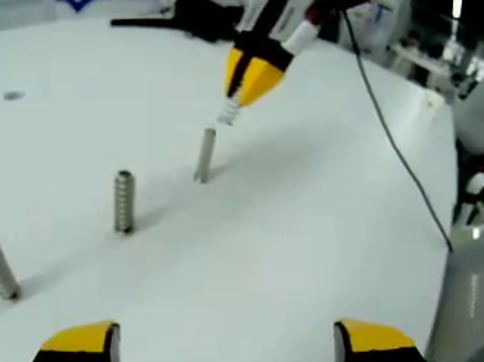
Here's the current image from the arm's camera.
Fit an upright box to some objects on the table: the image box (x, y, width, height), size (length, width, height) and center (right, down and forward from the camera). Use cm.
1. metal spring: [115, 171, 20, 63], [1.5, 0.8, 5.5], [-9.0, 2.1, 22.7] cm

